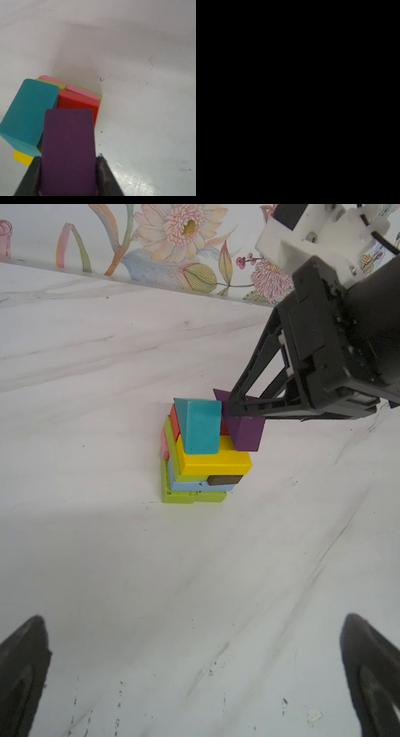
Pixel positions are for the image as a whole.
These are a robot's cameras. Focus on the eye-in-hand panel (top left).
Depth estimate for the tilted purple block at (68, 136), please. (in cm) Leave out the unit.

9.6

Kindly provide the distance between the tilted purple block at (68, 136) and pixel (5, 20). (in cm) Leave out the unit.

16.1

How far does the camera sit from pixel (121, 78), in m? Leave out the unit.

0.171

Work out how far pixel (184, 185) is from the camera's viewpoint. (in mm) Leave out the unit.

187

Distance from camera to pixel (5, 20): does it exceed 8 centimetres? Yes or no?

Yes

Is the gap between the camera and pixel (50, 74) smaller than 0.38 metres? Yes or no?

Yes

